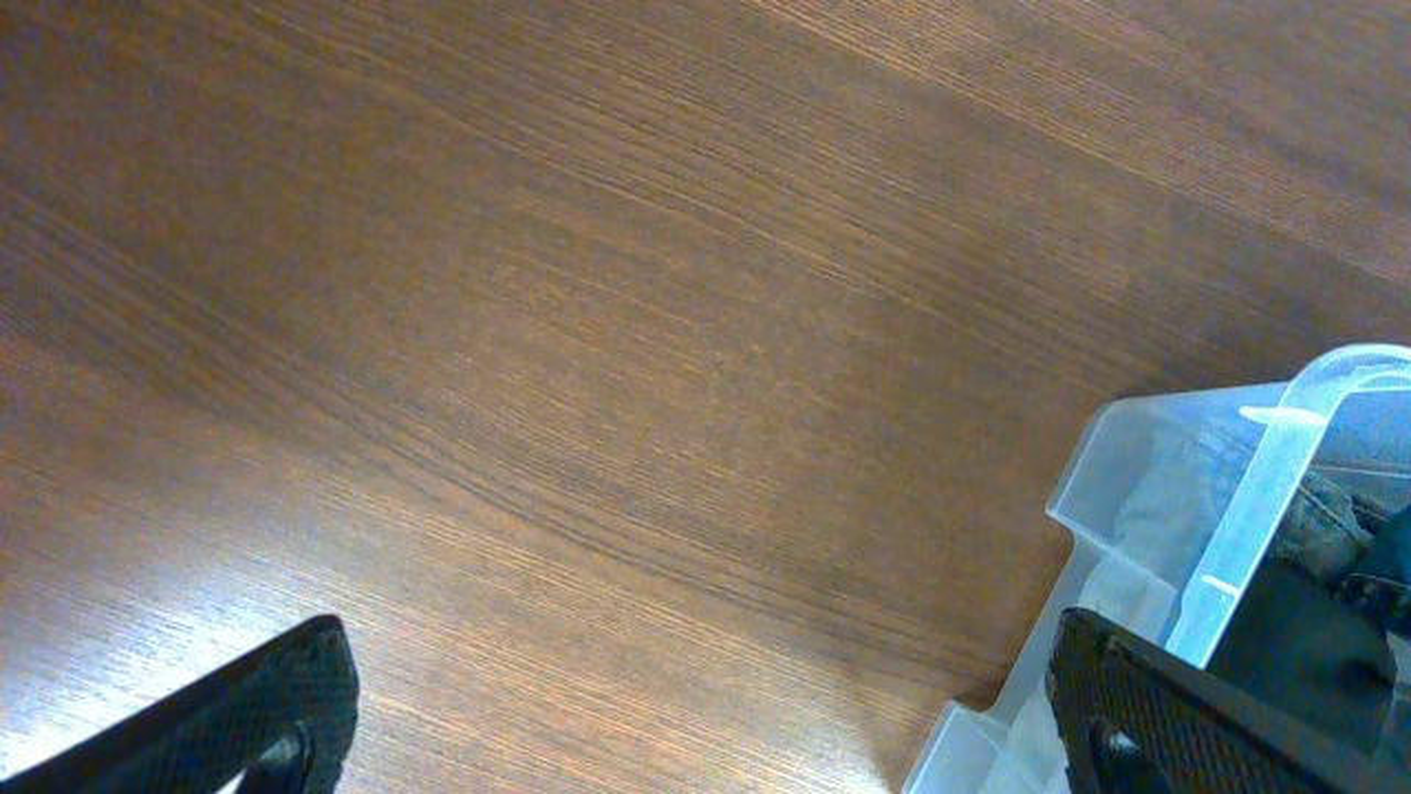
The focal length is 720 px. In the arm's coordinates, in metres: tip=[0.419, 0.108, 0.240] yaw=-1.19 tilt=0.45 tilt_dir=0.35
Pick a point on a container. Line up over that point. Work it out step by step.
Container: pixel (1187, 464)
Spot straight below the gripper: (695, 464)
Gap right in the image: about 0.197 m
Gap up in the image: about 0.008 m
Image right, in the arm's axes = (cos(yaw), sin(yaw)) = (cos(-1.19), sin(-1.19)) = (0.372, -0.928)
Image up, in the arm's axes = (-sin(yaw), cos(yaw)) = (0.928, 0.372)
Move = gap right * image right + gap up * image up = 0.197 * (0.372, -0.928) + 0.008 * (0.928, 0.372) = (0.081, -0.180) m
Target = tip + move = (0.419, 0.108) + (0.081, -0.180) = (0.500, -0.072) m
Distance to move = sqrt(0.081^2 + (-0.180)^2) = 0.197 m
Lined up before the move (within 0.02 m)? 0.197 >= 0.02, so no
